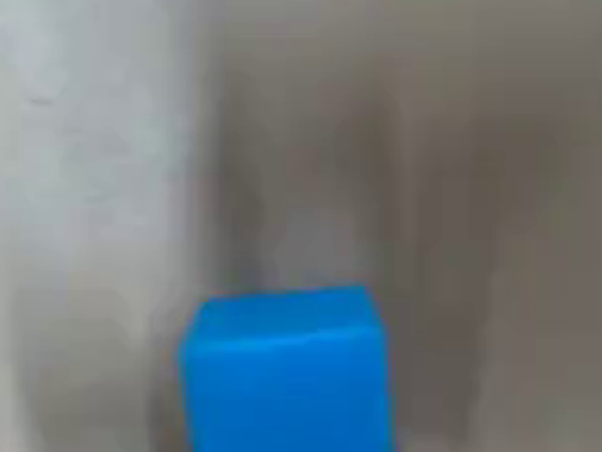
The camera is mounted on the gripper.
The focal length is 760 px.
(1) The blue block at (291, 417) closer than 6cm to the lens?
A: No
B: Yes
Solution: A
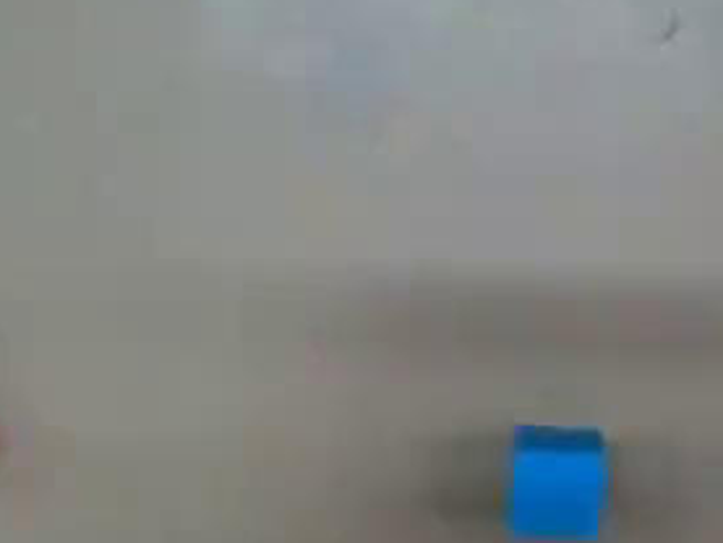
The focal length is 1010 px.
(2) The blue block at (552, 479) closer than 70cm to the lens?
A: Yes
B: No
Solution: A
